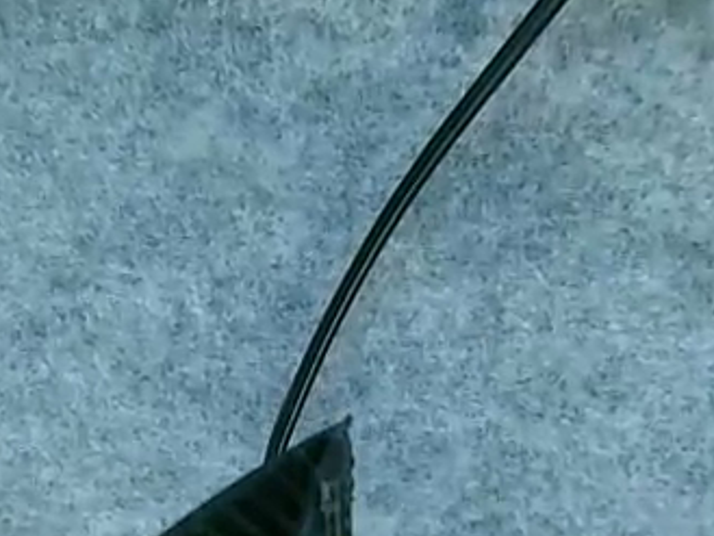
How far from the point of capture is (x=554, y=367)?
6.93 inches

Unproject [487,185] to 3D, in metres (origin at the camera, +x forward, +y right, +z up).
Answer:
(0.173, 0.023, 0.015)

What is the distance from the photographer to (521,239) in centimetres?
17.3

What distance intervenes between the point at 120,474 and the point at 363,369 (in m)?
0.06

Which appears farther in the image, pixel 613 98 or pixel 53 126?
pixel 53 126

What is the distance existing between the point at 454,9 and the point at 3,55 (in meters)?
0.09

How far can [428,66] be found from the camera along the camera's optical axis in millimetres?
172

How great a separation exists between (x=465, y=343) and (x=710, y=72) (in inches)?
2.46

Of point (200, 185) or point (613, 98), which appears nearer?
point (613, 98)

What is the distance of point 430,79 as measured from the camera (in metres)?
0.17

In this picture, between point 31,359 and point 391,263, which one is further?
point 31,359

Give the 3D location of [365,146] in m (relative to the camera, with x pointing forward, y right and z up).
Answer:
(0.178, 0.002, 0.022)

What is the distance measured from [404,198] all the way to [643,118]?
42 millimetres

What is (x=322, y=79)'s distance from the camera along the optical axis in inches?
7.02

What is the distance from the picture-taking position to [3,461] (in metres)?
0.22

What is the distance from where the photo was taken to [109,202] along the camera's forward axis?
0.644ft

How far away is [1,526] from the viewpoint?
8.73 inches
